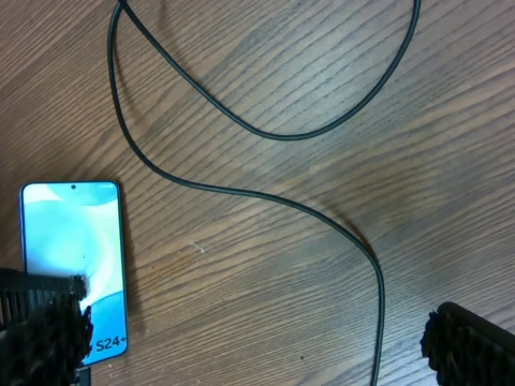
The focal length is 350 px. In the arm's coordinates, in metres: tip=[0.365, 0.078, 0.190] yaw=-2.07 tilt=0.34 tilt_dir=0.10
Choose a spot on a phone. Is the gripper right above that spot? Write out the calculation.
Phone: at (72, 240)
Where the gripper would land: (314, 198)
Gap right in the picture: about -0.210 m
Gap up in the picture: about -0.041 m
Picture right, in the arm's axes = (cos(yaw), sin(yaw)) = (cos(-2.07), sin(-2.07)) = (-0.479, -0.878)
Picture up, in the arm's axes = (-sin(yaw), cos(yaw)) = (0.878, -0.479)
Move = gap right * picture right + gap up * picture up = -0.210 * (-0.479, -0.878) + (-0.041) * (0.878, -0.479) = (0.065, 0.204) m
New position = tip + move = (0.365, 0.078) + (0.065, 0.204) = (0.430, 0.282) m
Distance to move = sqrt(0.065^2 + 0.204^2) = 0.214 m
Lined up (within 0.02 m)? 0.214 >= 0.02, so no
